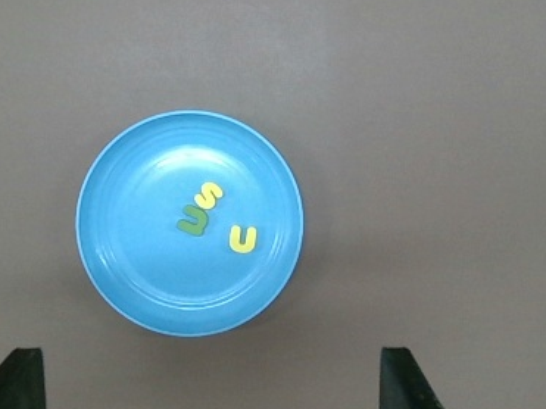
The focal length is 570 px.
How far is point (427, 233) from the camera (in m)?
0.529
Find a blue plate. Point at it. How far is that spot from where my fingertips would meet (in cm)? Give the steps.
Where the fingertips would meet: pixel (214, 358), depth: about 16.4 cm
Blue plate: pixel (192, 218), depth: about 51.4 cm
Forward = object depth - fingertip depth = 51.4 - 16.4 = 35.0 cm
Right of the fingertips: about -4.2 cm
Down from the fingertips: about 0.5 cm
Straight-line distance = sqrt(forward^2 + right^2 + down^2) = sqrt(35.0^2 + (-4.2)^2 + 0.5^2) = 35.3 cm
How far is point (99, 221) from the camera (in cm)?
50.4
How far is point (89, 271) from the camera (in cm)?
49.1
